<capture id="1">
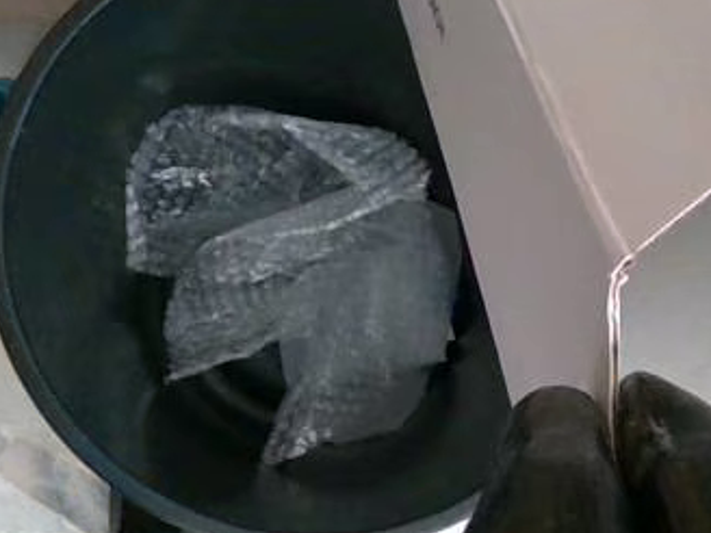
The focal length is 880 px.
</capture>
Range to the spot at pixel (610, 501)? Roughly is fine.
~0.06 meters
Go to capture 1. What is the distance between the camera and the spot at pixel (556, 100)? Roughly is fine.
~0.12 meters
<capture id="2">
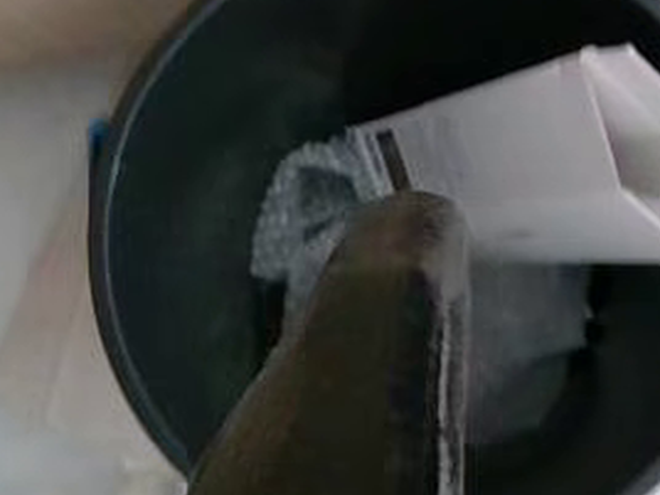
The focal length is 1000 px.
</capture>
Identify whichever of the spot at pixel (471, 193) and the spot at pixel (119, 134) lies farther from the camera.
The spot at pixel (471, 193)
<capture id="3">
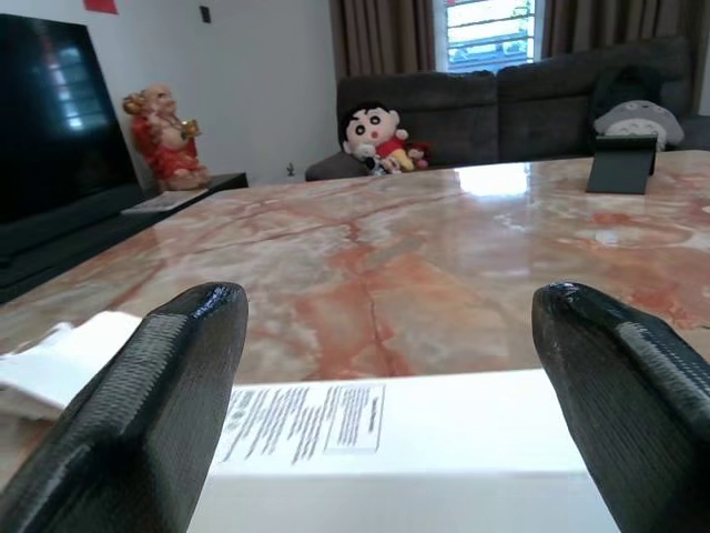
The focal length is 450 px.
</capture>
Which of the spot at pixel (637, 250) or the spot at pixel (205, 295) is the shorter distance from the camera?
The spot at pixel (205, 295)
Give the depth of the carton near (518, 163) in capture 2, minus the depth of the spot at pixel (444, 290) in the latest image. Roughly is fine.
0.09 meters
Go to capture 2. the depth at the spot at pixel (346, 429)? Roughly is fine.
~0.06 meters
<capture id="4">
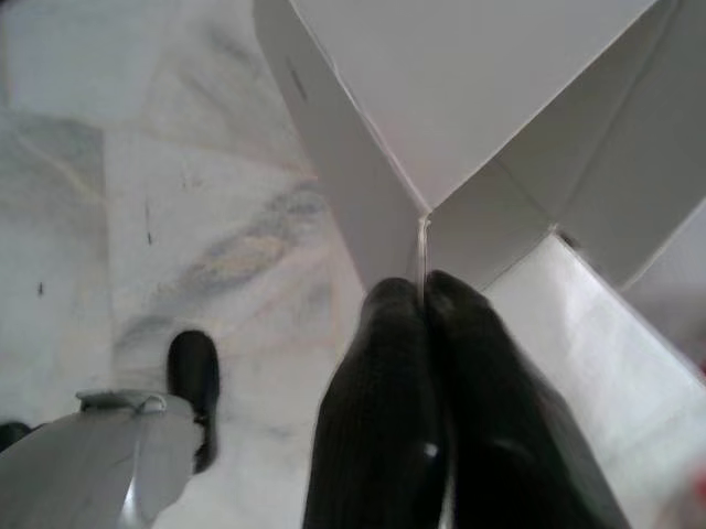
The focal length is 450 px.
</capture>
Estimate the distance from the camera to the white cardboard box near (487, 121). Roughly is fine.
~0.11 meters
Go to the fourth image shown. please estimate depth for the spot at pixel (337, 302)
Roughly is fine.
~0.71 meters
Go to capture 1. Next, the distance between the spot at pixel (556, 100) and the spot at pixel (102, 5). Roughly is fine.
~0.36 meters
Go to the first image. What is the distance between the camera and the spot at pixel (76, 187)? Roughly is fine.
~0.49 meters
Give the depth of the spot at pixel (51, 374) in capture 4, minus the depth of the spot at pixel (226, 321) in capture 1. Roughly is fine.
0.08 meters
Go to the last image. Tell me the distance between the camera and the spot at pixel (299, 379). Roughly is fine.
~0.69 meters
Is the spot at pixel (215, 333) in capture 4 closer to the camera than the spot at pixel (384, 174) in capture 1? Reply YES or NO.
NO
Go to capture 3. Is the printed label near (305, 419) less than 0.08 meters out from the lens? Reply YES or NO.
NO
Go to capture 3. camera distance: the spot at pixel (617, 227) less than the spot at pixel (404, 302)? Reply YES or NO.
NO
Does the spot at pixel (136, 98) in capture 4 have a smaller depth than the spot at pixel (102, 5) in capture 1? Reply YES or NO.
NO
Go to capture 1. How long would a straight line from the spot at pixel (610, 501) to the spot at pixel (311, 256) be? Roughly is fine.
~0.48 meters
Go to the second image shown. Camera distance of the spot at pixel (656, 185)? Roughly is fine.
~0.42 meters
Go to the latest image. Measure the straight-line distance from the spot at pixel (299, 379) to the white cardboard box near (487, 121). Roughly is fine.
~0.63 meters
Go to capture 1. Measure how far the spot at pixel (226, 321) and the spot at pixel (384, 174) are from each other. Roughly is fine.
~0.13 meters
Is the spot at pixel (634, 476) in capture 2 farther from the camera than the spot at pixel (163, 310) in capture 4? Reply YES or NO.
NO
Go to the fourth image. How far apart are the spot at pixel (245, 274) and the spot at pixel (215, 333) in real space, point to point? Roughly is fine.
~0.10 meters
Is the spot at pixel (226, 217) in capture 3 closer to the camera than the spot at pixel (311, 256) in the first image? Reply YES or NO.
NO
